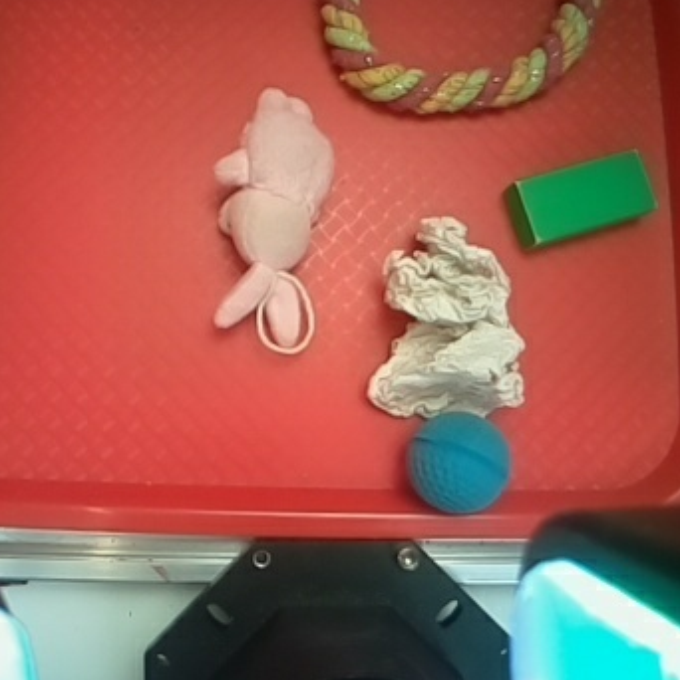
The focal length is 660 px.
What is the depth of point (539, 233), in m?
0.281
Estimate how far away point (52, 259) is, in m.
0.286
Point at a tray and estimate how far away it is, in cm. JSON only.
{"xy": [32, 158], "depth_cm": 28.9}
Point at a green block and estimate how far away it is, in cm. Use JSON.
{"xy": [579, 197], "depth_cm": 28.4}
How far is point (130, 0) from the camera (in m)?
0.296
